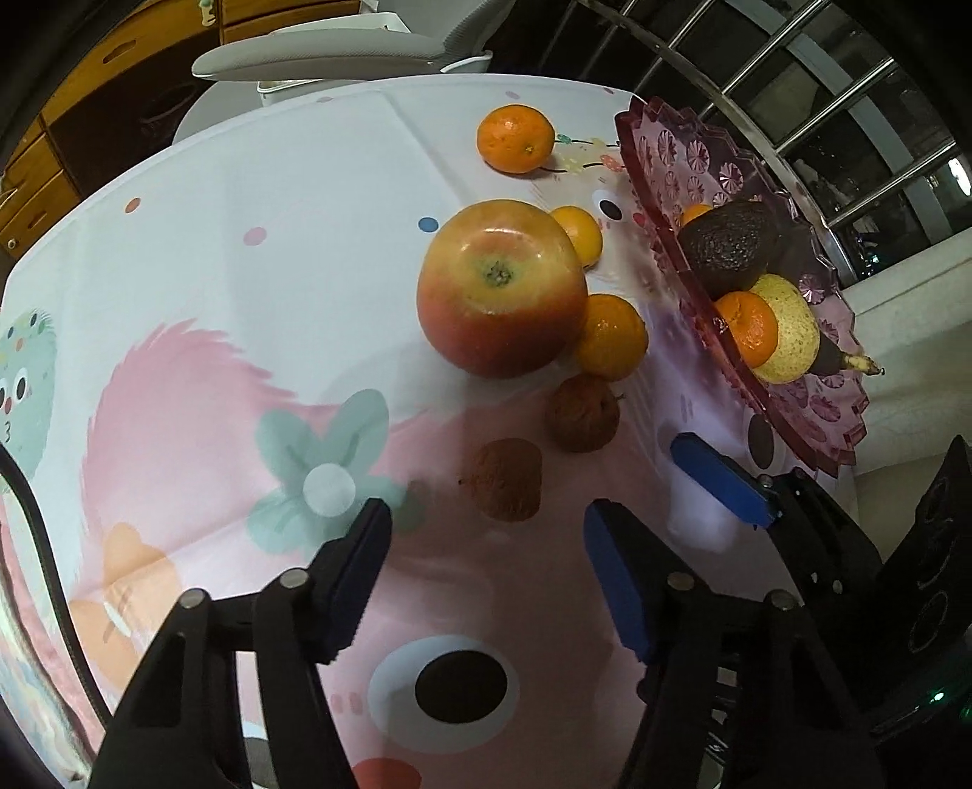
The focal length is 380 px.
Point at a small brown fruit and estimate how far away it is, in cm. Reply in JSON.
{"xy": [582, 414], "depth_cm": 14.8}
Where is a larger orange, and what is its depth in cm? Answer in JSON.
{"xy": [514, 138], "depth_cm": 16.6}
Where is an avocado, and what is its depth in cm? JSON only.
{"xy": [727, 244], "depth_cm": 16.3}
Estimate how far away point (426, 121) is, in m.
0.192
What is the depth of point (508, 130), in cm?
16.4
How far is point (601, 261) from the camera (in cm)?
20.2
